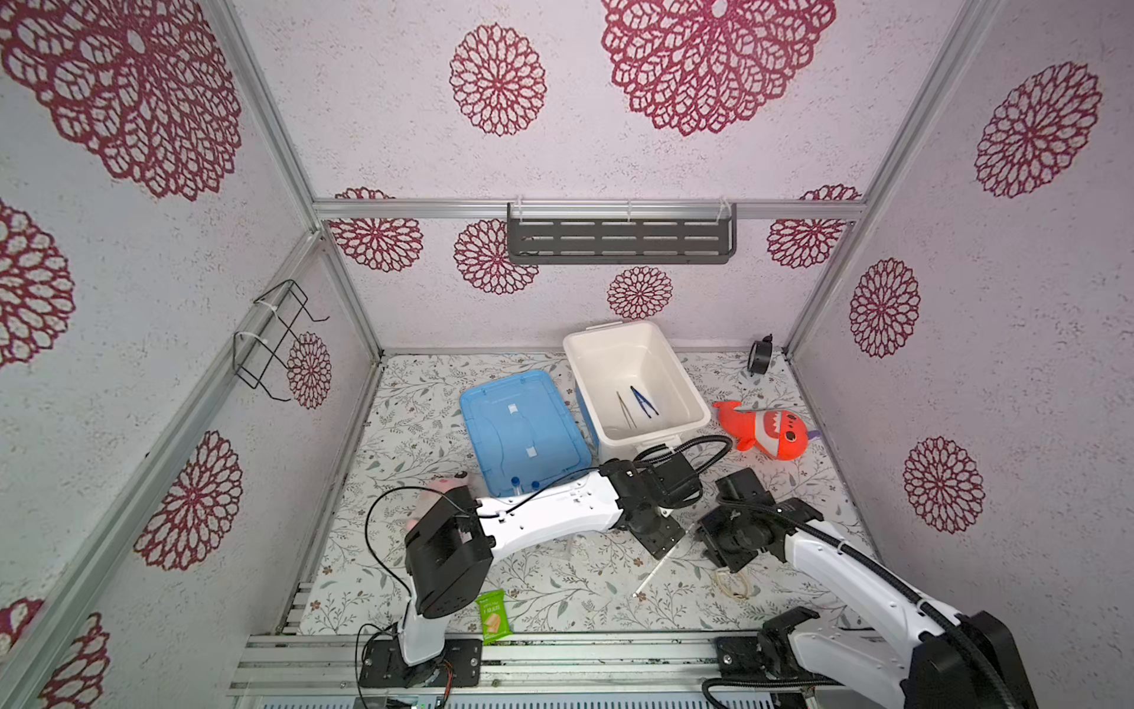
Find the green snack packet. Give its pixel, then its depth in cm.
(495, 621), 79.1 cm
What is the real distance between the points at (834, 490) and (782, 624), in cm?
41.3
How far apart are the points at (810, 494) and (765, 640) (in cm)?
39.8
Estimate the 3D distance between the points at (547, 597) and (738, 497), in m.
0.40
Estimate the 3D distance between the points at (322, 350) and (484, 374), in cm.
38.7
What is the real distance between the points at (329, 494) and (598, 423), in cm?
64.6
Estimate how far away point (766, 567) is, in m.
0.86
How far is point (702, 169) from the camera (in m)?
0.91
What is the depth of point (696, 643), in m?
0.79
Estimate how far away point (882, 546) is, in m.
0.94
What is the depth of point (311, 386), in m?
0.98
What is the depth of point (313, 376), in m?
0.99
